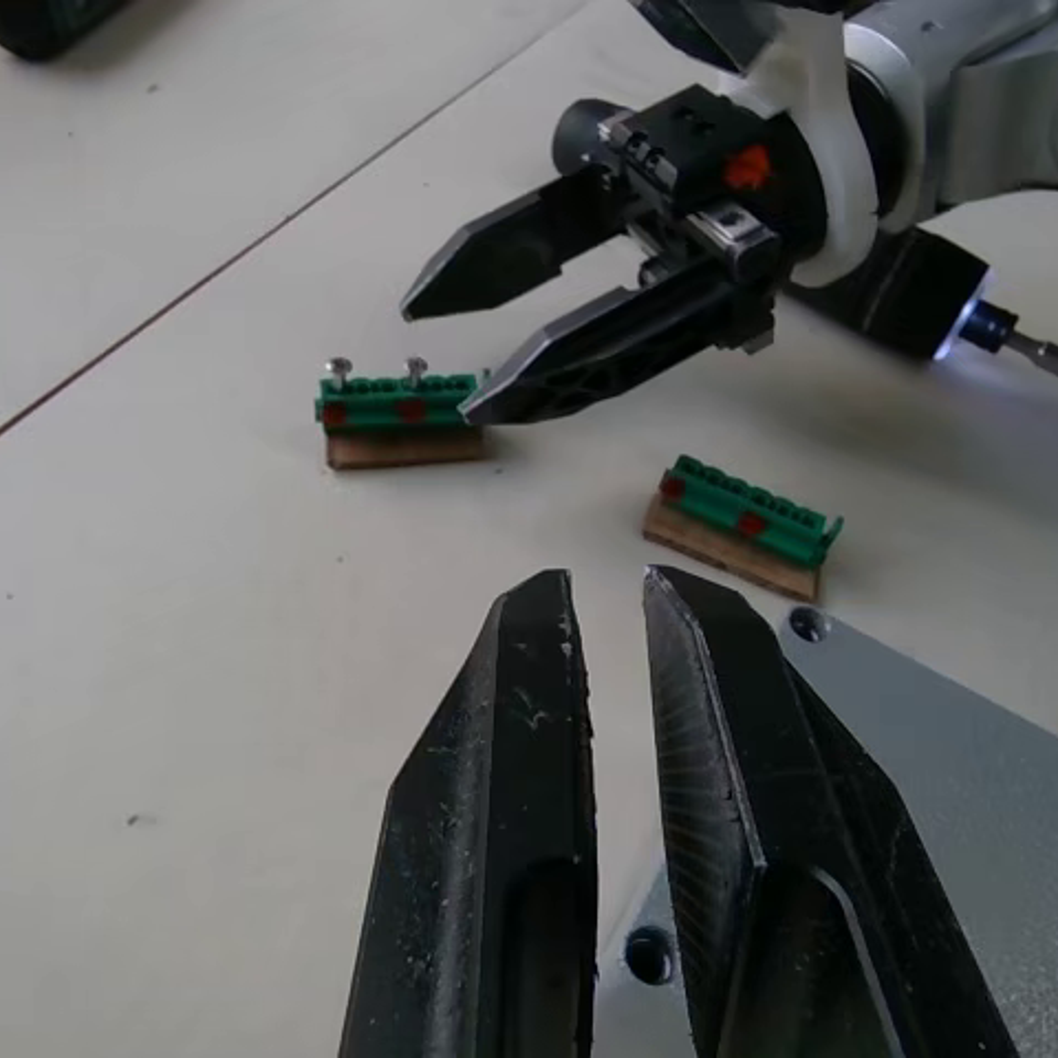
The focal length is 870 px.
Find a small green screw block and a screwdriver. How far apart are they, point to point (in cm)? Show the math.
Small green screw block: pixel (730, 505), depth ≈ 23.3 cm
Screwdriver: pixel (25, 34), depth ≈ 33.8 cm
Gap in the image plane ≈ 31.6 cm
Depth gap = 33.8 - 23.3 = 10.5 cm
Total distance = √(gap in the image plane² + depth gap²) = √(31.6² + 10.5²) = 33.3 cm
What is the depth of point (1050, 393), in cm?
31.0
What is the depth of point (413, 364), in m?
0.244
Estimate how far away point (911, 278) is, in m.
0.292
